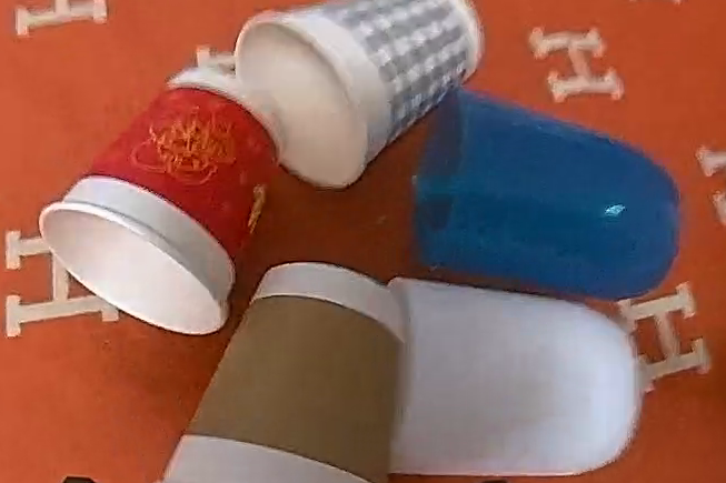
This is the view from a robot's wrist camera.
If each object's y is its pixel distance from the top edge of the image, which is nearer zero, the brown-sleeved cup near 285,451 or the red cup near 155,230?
the red cup
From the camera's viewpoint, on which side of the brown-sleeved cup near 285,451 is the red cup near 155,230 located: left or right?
left
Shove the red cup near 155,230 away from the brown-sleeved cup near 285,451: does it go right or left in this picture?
left
